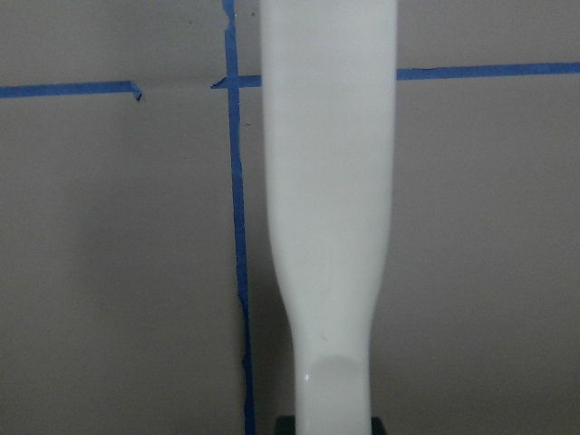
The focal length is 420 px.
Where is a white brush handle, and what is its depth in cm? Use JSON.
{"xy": [329, 70], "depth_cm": 13.3}
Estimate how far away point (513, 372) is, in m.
0.406
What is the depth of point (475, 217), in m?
0.391
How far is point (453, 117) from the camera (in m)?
0.382
